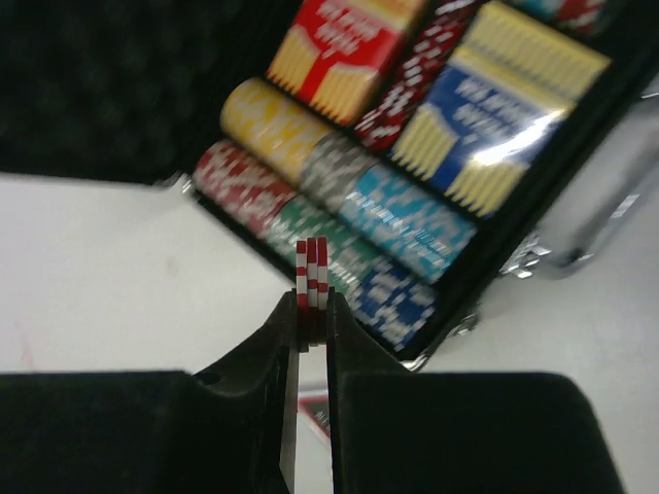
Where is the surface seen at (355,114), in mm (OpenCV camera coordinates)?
(14, -80, 241)

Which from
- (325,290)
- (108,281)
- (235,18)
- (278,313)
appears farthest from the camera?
(108,281)

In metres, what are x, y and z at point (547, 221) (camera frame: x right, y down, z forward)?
(0.124, -0.016, 0.232)

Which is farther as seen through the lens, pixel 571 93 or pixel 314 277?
pixel 571 93

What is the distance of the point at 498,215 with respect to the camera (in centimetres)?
21.3

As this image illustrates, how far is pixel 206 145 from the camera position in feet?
0.89

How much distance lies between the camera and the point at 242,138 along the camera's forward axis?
10.18 inches

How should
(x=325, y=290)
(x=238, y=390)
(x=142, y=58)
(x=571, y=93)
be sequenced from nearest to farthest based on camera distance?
(x=238, y=390), (x=325, y=290), (x=571, y=93), (x=142, y=58)

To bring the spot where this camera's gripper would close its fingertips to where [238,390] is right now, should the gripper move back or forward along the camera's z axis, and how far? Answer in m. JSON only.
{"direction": "back", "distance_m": 0.083}

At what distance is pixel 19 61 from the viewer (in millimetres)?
177

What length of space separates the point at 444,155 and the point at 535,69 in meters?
0.06

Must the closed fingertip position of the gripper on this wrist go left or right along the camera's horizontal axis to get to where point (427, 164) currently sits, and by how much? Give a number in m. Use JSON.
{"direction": "right", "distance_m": 0.059}

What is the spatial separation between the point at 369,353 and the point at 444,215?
144mm

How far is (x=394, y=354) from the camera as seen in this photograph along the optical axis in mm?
236

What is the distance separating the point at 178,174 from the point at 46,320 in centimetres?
26.9

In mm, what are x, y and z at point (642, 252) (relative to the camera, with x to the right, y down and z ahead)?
(167, 2, 216)

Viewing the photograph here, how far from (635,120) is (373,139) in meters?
0.14

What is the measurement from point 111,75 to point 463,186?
19.8 cm

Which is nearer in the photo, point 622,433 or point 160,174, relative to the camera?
point 622,433

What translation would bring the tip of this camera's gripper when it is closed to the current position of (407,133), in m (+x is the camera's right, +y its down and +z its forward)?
(0.048, -0.085, 0.077)

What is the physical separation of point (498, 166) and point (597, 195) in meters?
0.06

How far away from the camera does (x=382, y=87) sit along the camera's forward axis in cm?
23.7

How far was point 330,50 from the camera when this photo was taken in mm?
239

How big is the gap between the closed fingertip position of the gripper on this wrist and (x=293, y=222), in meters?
0.10

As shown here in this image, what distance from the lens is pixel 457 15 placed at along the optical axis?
0.710ft

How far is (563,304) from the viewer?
9.18 inches

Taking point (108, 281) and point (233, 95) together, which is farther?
point (108, 281)
